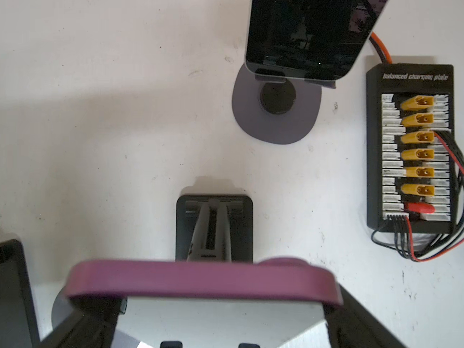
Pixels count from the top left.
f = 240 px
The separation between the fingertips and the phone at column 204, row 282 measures 5cm.
